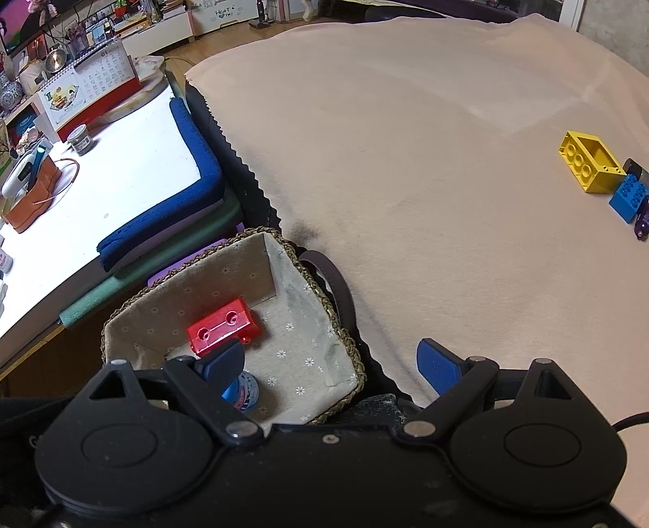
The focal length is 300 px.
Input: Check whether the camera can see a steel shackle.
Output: no
